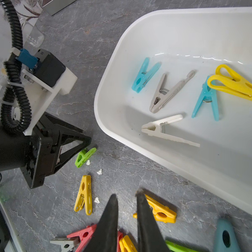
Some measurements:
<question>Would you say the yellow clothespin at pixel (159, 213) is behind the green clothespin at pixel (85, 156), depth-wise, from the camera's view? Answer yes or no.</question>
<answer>No</answer>
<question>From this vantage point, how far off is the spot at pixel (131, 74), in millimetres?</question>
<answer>231 mm</answer>
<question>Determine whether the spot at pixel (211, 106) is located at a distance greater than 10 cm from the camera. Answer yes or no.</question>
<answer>Yes</answer>
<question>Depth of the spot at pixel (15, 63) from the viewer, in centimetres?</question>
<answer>13.2 cm</answer>
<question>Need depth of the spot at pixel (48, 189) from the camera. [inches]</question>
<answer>11.2 in</answer>
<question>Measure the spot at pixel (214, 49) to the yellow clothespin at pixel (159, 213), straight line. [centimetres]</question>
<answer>20.9 cm</answer>
